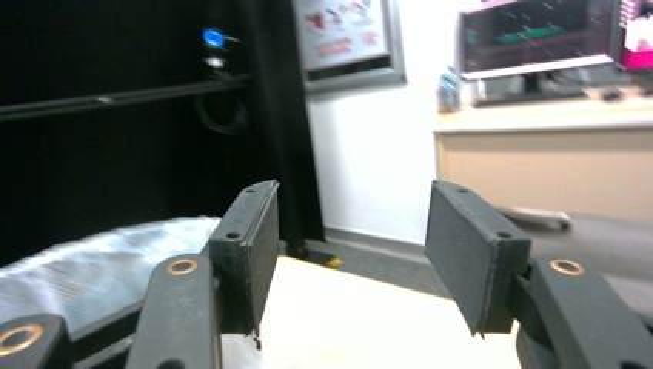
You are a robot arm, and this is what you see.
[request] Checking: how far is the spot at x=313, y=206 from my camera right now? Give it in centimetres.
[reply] about 181.5 centimetres
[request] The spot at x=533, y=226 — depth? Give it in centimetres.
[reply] about 188.5 centimetres
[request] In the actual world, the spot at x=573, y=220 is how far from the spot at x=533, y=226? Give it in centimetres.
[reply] about 22.1 centimetres
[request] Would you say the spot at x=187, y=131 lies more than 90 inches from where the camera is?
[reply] no
